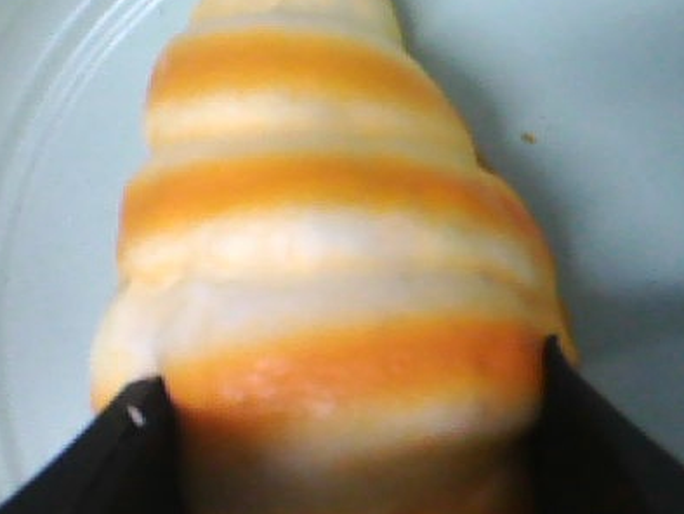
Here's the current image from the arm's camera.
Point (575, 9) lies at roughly 14.8 cm from the camera.
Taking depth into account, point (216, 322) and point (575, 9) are 8.7 cm apart.
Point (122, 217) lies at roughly 12.8 cm from the camera.
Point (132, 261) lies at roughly 12.1 cm from the camera.
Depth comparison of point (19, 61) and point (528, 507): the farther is point (19, 61).
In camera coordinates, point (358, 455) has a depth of 10.1 cm.
